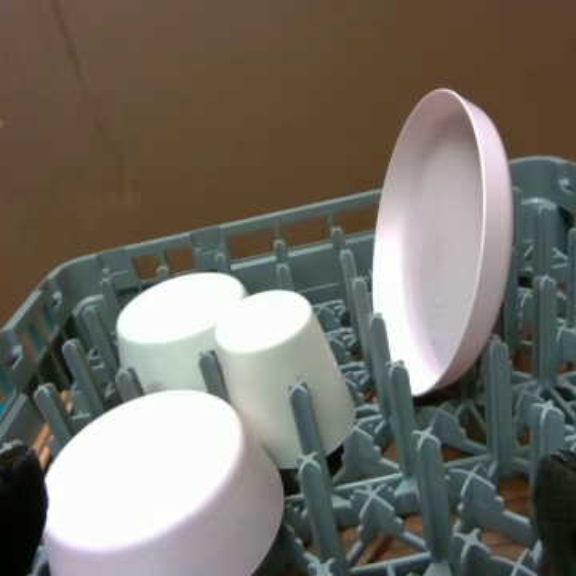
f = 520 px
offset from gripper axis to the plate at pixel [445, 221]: 3.9 inches right; 1.2 inches down
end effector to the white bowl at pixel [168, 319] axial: 9.8 inches
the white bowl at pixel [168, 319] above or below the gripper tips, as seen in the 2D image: above
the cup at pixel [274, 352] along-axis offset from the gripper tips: 6.2 inches
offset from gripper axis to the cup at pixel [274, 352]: 0.3 inches left; 2.8 inches down
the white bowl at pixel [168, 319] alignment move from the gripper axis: 3.4 inches left; 4.0 inches down
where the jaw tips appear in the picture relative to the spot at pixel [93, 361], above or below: below
